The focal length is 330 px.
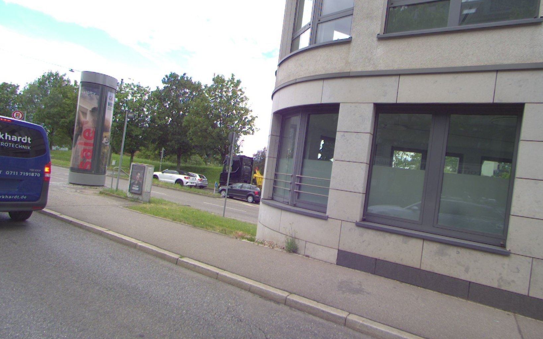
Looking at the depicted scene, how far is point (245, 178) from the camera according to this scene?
31.1 meters

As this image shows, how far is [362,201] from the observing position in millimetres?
5525

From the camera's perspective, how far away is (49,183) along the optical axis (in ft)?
20.5

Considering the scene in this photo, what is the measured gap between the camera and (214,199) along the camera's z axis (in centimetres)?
2450

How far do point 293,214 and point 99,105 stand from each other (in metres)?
12.1

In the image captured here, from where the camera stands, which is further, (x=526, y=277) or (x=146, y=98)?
(x=146, y=98)

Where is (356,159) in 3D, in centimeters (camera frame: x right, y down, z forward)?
(147, -17, 563)

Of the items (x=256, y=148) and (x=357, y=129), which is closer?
(x=357, y=129)

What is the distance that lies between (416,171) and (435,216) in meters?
0.74

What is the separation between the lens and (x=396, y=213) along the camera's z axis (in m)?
5.42

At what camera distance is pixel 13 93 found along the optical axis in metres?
49.9

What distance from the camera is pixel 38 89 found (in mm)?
54783

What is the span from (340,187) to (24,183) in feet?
18.1

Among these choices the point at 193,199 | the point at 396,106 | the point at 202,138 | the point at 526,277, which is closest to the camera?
the point at 526,277

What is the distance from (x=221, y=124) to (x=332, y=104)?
96.9ft

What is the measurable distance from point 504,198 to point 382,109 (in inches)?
89.2

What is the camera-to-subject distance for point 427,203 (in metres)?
5.17

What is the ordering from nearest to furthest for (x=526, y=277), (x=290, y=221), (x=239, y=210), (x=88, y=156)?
(x=526, y=277)
(x=290, y=221)
(x=88, y=156)
(x=239, y=210)

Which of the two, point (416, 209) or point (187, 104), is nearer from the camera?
point (416, 209)

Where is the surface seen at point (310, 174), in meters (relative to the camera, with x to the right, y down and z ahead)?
(0.79, 0.10, 6.51)

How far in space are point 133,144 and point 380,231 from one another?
38369mm

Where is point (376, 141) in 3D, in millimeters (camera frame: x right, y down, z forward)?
(1829, -473, 5650)

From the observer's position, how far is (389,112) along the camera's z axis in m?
5.61
